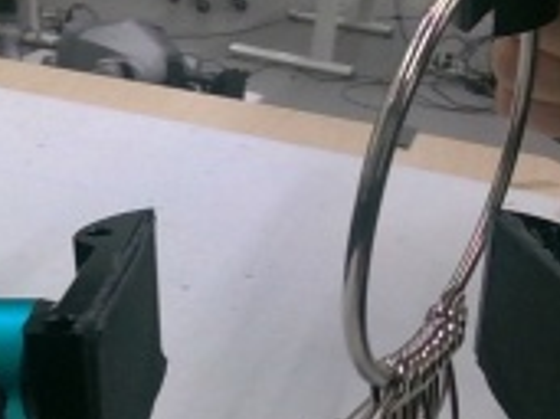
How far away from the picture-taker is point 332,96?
8.163 ft

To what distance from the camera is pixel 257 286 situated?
34.2 cm

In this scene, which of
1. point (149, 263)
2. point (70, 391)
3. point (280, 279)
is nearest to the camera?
point (70, 391)

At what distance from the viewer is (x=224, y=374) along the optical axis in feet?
0.933

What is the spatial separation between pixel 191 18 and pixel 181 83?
4.073 ft

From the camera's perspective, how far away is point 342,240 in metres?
0.390

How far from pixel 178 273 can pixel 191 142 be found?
15.9 centimetres

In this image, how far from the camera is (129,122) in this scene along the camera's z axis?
506 millimetres

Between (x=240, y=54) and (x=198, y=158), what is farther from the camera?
(x=240, y=54)

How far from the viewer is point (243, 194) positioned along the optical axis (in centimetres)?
42.5

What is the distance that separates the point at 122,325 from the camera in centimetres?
8.8

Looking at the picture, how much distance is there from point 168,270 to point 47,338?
0.271 metres

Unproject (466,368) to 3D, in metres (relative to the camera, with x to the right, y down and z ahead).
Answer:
(0.080, 0.069, 0.304)

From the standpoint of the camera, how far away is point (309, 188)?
44.3 cm

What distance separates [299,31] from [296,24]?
0.264 ft

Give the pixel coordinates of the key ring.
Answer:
(417, 175)

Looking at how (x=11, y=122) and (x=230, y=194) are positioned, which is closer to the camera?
(x=230, y=194)

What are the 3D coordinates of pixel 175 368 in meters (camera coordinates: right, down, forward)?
(-0.043, 0.065, 0.284)
